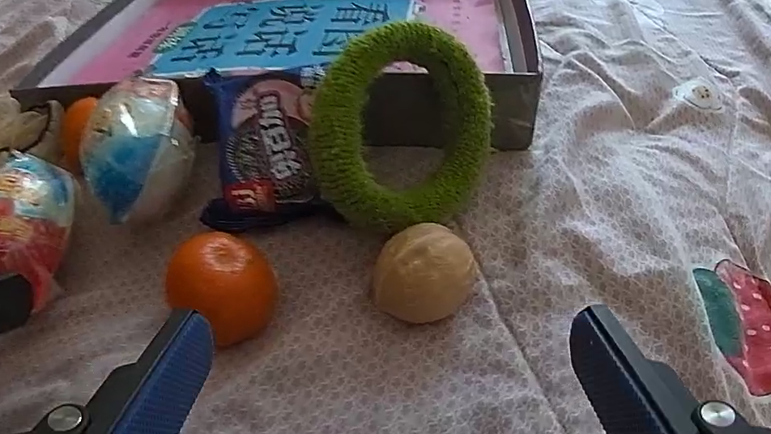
the walnut width (real)	3.3cm.
real distance the blue wrapped egg at (138, 149) to the shallow grey box at (526, 88)	15.9cm.
depth reading for the red-and-blue wrapped egg at (19, 230)	15.4cm.
the blue biscuit pack range from camera	18.9cm.
